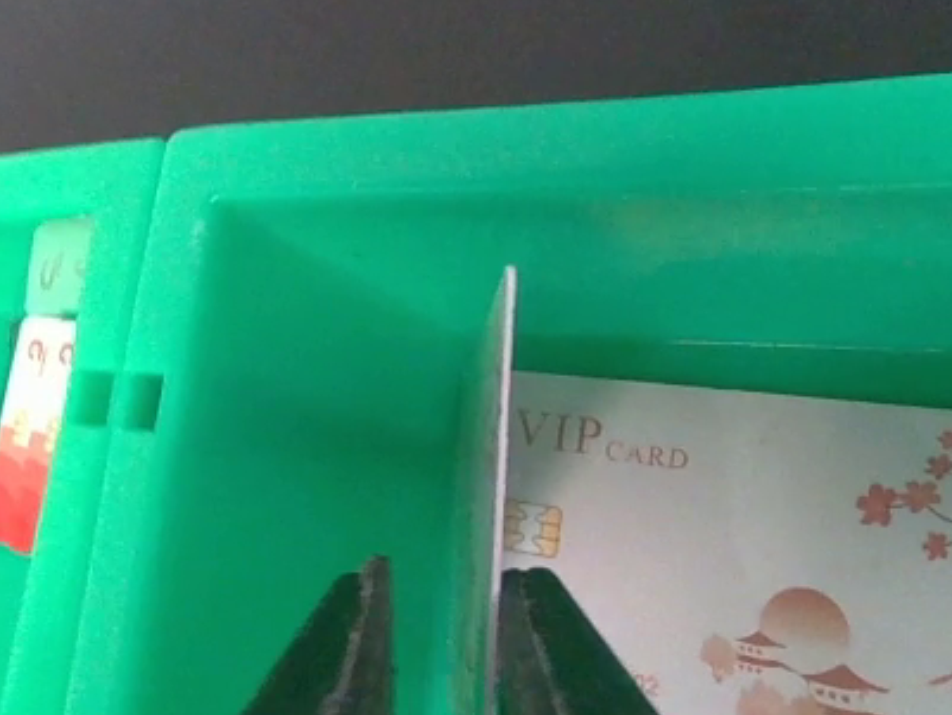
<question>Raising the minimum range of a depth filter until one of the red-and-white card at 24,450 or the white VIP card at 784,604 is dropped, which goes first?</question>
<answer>the white VIP card</answer>
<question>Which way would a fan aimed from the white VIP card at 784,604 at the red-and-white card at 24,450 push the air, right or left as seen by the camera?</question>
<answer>left</answer>
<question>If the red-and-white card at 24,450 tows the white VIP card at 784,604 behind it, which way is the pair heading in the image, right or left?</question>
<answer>left</answer>
